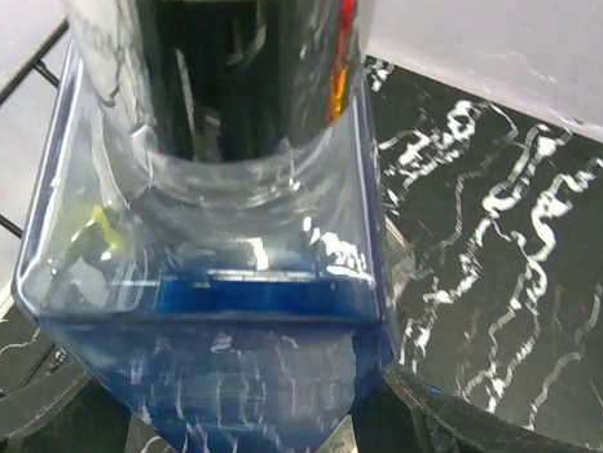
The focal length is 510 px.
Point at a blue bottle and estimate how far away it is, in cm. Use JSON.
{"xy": [212, 259], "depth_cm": 6.8}
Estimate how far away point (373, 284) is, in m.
0.066
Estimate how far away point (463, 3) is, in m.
0.426
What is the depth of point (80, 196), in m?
0.074
